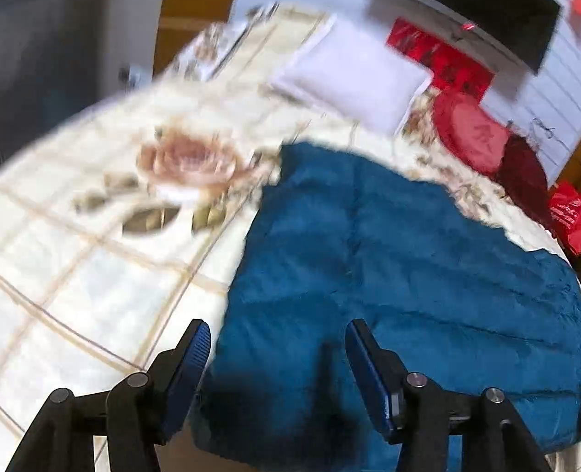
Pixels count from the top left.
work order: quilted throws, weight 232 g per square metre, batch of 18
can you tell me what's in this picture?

a black gripper is reaching over a dark blue padded fabric item lying on a cream floral bedspread, with a pale pillow and some red cushion-like items behind it.

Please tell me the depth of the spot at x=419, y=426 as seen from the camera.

5.4 cm

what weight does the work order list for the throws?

232 g per square metre

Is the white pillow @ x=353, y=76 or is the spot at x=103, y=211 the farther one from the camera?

the white pillow @ x=353, y=76

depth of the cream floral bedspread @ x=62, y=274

19.1 cm

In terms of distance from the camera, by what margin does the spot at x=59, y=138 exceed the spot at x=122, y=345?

15.4 cm

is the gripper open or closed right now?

it's open, with its two fingers spread apart.

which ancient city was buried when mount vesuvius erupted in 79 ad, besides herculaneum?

pompeii

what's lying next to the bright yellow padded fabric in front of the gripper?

the padded fabric is dark blue, not yellow; it's on a floral cover

